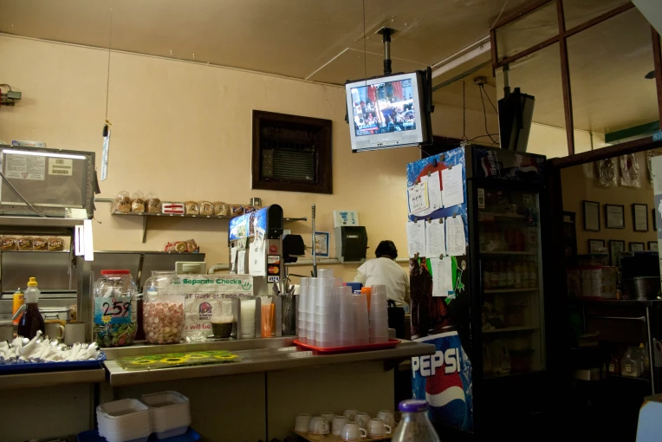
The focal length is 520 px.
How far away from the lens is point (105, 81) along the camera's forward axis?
17.6 feet

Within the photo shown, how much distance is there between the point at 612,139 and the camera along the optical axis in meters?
4.49

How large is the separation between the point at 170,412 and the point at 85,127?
13.5 ft

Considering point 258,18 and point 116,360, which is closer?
point 116,360

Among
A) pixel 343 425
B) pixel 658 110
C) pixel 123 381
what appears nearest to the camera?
pixel 123 381

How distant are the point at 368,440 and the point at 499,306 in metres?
2.78

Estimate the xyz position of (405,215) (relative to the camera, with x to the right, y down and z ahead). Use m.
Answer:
(0.99, -0.08, 6.89)

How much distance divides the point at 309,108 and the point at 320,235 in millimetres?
1572

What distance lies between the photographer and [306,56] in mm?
5735

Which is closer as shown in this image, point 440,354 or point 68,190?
point 68,190

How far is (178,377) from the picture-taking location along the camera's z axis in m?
1.87

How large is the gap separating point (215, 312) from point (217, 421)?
1.60ft

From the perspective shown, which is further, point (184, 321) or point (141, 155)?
point (141, 155)

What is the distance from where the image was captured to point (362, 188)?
260 inches

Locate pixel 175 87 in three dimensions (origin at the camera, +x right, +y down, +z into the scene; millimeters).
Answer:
(-1703, -1456, 5657)

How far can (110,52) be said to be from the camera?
540 centimetres

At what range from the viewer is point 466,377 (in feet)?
13.4

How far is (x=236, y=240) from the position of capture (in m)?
3.48

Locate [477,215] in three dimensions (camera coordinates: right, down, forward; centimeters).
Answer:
(118, -5, 416)

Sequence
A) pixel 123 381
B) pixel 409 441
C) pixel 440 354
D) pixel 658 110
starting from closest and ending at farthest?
1. pixel 409 441
2. pixel 123 381
3. pixel 658 110
4. pixel 440 354

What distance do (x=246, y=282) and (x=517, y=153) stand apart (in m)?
2.86

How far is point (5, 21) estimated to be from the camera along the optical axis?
188 inches

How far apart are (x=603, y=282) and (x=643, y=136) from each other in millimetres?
1527
